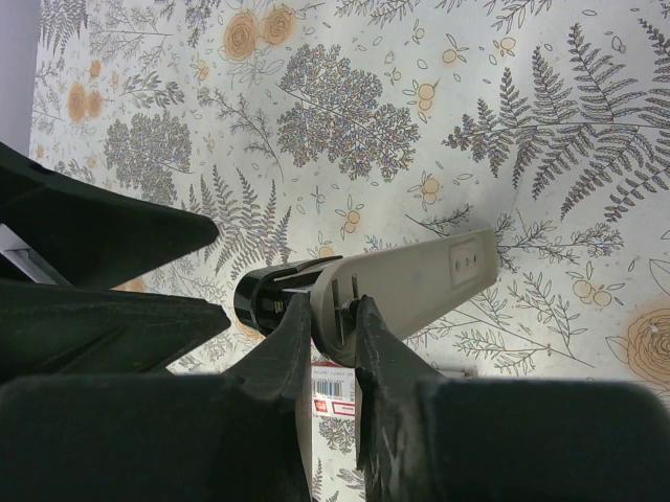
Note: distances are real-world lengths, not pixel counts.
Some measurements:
The spot at (x=342, y=280) and the spot at (x=94, y=322) are 83 millimeters apart.
The spot at (x=283, y=186) and the spot at (x=190, y=35) are 180 millimeters apart.
The spot at (x=401, y=168) and the spot at (x=403, y=313) are 137 millimeters apart.
Weighing the spot at (x=403, y=313) against the spot at (x=342, y=280) for camera distance, the nearer is the spot at (x=342, y=280).
When the spot at (x=401, y=168) and the spot at (x=102, y=37) are compared by camera distance, the farther is the spot at (x=102, y=37).
